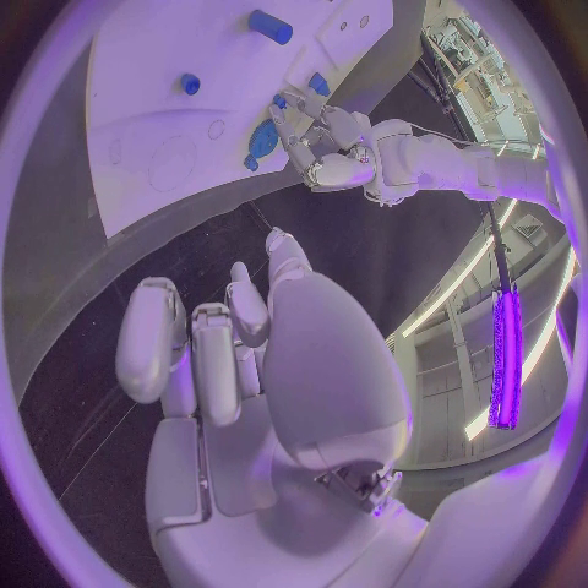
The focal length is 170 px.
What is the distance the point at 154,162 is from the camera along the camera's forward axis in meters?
0.12

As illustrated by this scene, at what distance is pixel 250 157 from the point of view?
24.4cm

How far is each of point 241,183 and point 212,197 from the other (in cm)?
7.4

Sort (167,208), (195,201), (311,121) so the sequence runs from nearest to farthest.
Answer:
(167,208) < (195,201) < (311,121)

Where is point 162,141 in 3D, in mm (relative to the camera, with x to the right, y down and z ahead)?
(-127, -123, 111)

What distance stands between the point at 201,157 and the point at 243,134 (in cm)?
7.0

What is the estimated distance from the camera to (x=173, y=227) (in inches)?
9.13

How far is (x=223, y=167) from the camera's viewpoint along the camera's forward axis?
22.3 centimetres

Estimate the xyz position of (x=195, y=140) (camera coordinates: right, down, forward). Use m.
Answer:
(-0.108, -0.144, 0.144)

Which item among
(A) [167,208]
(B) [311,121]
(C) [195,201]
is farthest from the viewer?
(B) [311,121]

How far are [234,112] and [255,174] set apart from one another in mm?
166

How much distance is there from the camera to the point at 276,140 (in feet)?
0.77

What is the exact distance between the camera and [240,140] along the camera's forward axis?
20.3 centimetres

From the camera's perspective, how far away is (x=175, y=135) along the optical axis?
11.9 cm

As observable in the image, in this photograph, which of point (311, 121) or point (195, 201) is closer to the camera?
point (195, 201)

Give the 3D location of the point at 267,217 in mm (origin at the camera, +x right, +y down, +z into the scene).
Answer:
(-118, -354, 921)

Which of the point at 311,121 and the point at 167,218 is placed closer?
the point at 167,218

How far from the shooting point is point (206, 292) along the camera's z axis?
716 millimetres

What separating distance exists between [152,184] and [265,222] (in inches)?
32.82

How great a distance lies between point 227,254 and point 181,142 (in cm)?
68.5

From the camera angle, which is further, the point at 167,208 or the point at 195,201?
the point at 195,201

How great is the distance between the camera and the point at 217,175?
0.23 metres

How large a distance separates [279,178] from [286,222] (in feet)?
1.48
